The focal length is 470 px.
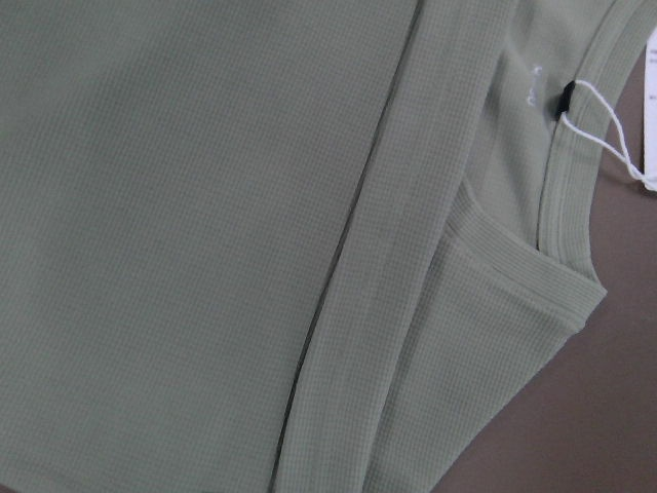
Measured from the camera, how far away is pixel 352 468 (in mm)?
204

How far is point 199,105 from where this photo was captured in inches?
8.06

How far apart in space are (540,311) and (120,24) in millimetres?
223

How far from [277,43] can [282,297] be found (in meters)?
0.111

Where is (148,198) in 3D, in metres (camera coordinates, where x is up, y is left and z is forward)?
(0.020, 0.077, 0.202)

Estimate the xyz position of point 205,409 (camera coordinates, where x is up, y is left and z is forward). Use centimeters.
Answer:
(-7.0, 5.3, 20.2)

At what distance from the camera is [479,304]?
0.714ft

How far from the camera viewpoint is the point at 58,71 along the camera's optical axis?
19.8 cm

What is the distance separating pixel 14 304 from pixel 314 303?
12.3 centimetres

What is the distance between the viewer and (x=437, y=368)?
0.705ft

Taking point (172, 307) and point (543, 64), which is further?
point (543, 64)

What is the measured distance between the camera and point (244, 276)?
8.10 inches

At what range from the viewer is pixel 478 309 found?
21.8cm

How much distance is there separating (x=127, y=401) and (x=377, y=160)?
0.486 ft

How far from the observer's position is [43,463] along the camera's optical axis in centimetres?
19.3

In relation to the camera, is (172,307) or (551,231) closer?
(172,307)

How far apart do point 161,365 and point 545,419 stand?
0.580 ft

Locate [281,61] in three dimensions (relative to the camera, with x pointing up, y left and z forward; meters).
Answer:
(0.081, 0.021, 0.209)

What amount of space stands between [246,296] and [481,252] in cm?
10.8

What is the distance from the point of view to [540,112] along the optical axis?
22.2 centimetres

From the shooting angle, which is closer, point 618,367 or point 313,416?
point 313,416
